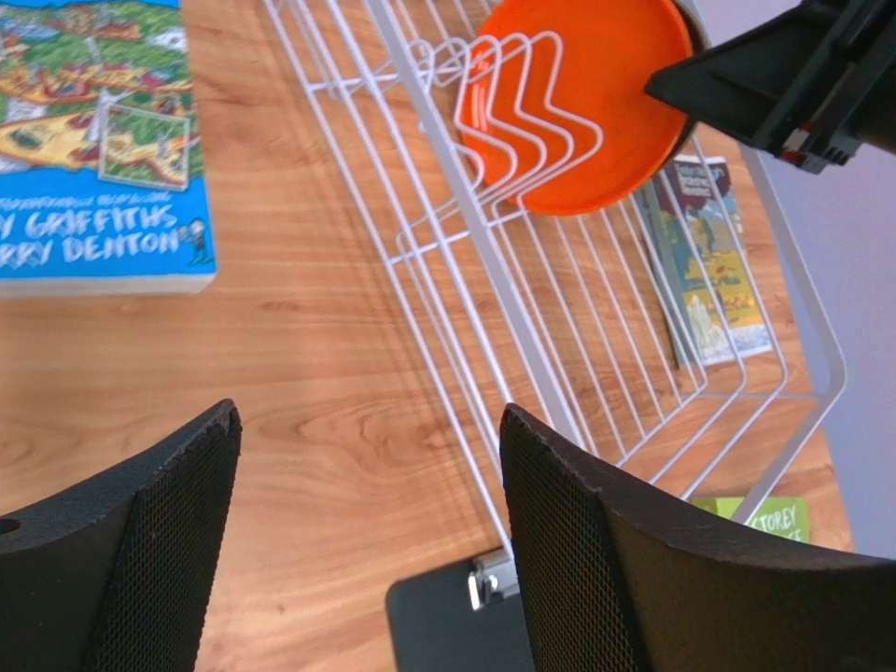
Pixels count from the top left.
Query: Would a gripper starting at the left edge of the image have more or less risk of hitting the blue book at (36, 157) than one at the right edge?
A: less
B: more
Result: B: more
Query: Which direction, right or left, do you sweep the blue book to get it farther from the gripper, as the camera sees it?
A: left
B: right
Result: A: left
